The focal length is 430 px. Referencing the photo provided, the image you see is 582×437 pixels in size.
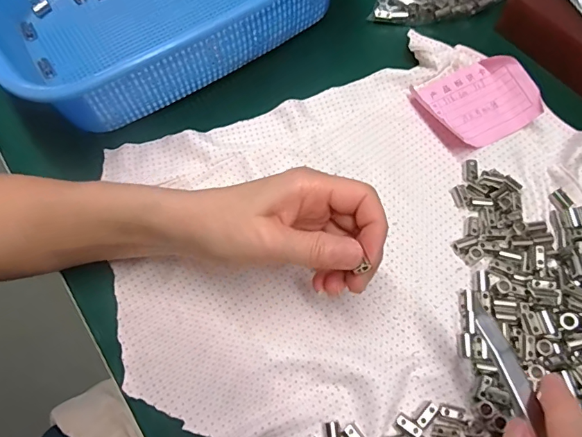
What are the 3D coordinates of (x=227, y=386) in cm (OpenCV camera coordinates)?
(-4.0, 10.5, 26.8)

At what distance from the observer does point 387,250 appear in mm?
298

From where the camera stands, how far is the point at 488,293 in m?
0.28

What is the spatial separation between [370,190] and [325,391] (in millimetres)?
129

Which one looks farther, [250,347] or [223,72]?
[223,72]

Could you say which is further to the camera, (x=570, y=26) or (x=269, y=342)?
(x=570, y=26)

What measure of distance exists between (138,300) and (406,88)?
26.0 cm

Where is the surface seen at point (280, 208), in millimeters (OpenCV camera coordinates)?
(-5, -5, 227)

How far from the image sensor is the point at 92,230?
0.26 meters

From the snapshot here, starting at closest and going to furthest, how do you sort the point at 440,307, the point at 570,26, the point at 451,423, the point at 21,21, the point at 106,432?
1. the point at 451,423
2. the point at 440,307
3. the point at 570,26
4. the point at 21,21
5. the point at 106,432

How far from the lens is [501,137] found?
1.080ft

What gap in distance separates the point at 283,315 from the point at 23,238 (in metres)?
0.17

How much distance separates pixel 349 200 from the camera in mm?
229

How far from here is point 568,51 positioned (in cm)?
33.5

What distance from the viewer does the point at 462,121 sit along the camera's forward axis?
33.5 cm

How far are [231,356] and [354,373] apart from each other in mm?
79

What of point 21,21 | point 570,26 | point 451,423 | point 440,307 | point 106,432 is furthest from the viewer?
point 106,432

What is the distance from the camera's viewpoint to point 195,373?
27.3 cm

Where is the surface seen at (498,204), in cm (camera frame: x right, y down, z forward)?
(14.6, -1.0, 30.0)

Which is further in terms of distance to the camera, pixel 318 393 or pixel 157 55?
pixel 157 55

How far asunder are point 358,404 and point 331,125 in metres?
0.20

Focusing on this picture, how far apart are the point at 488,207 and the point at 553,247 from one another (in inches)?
1.94

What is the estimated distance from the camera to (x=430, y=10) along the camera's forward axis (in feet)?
1.23
